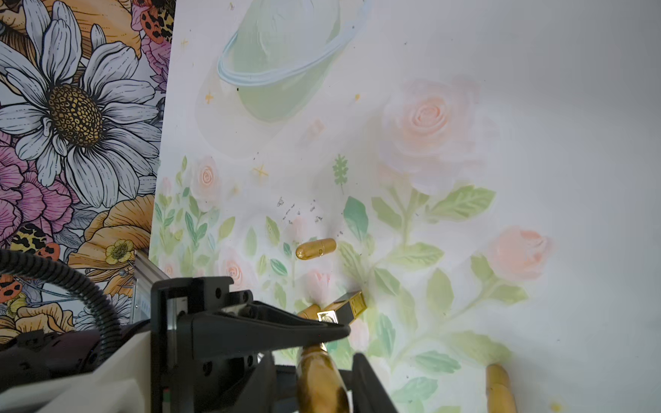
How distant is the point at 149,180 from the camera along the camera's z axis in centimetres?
59.2

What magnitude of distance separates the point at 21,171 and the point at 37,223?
0.307 feet

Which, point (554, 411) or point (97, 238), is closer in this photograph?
point (554, 411)

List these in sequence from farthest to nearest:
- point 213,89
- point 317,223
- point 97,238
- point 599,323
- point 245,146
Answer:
1. point 97,238
2. point 213,89
3. point 245,146
4. point 317,223
5. point 599,323

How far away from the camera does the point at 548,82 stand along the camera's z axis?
0.783 ft

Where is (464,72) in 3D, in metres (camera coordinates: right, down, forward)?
(0.132, -0.123, 0.268)

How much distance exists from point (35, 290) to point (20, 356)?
0.56 metres

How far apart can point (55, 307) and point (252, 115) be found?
22.90 inches

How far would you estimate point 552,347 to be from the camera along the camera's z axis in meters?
0.23

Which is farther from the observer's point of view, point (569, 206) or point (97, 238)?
point (97, 238)

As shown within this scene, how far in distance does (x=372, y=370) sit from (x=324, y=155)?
0.945 feet

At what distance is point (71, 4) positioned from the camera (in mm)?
423

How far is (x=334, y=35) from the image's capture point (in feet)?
1.11

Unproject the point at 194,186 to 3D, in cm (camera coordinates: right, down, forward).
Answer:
(-27.1, -3.6, 48.4)

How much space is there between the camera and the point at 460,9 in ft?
0.89

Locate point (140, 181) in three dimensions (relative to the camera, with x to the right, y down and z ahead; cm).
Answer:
(-45.6, -5.5, 57.7)

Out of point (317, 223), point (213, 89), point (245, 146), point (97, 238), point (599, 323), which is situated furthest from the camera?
point (97, 238)

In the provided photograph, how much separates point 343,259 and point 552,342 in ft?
0.69

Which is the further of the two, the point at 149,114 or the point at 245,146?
the point at 149,114

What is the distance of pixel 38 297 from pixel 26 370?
22.51 inches

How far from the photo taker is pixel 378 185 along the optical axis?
30.9 centimetres

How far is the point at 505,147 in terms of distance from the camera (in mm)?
252

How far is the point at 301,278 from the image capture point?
1.193 feet
